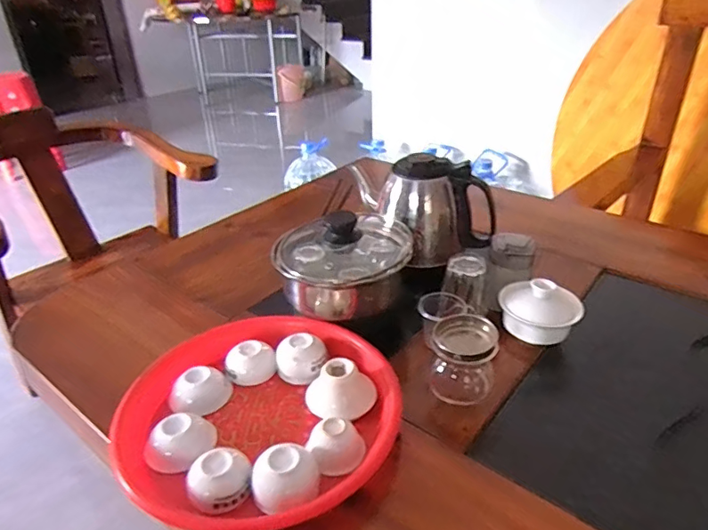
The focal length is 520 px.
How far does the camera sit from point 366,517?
1.394 feet

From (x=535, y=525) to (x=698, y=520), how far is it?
0.419 feet

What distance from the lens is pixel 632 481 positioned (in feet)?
1.421

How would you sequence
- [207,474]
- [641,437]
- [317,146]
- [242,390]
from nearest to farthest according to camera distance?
[207,474]
[641,437]
[242,390]
[317,146]

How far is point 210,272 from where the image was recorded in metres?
0.749

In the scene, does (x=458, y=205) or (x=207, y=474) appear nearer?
(x=207, y=474)

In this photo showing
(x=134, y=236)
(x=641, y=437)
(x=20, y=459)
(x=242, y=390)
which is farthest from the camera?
(x=134, y=236)

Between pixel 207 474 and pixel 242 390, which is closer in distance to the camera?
pixel 207 474

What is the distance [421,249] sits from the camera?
0.717 meters

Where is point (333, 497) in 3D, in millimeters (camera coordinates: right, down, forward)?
(-16, 176, 390)

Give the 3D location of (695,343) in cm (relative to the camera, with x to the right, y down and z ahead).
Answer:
(38.6, 8.9, 58.8)

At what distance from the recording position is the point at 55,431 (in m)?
1.425

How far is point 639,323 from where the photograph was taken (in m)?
0.616

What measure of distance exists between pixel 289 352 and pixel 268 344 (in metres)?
0.042

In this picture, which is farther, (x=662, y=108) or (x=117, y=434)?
(x=662, y=108)

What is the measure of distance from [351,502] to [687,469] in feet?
0.944

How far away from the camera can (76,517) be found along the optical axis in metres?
1.213

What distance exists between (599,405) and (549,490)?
0.400ft

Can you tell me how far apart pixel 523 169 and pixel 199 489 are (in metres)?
1.849

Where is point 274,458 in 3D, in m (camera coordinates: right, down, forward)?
(-0.065, 0.157, 0.418)

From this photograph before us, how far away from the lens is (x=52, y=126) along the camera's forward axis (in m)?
1.426

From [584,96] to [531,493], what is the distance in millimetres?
1525

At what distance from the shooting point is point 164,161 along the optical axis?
1.574 meters
